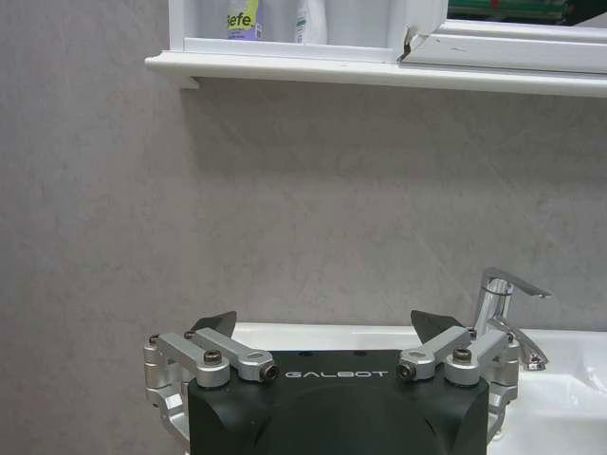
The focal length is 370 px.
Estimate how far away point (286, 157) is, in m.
0.57
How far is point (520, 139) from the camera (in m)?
0.57
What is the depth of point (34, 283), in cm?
59.7
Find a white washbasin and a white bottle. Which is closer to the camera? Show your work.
White washbasin: pixel (557, 417), depth ≈ 53.0 cm
White bottle: pixel (310, 26), depth ≈ 48.0 cm
Depths: 48.0 < 53.0
Answer: white bottle
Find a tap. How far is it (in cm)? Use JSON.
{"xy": [498, 284], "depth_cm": 51.7}
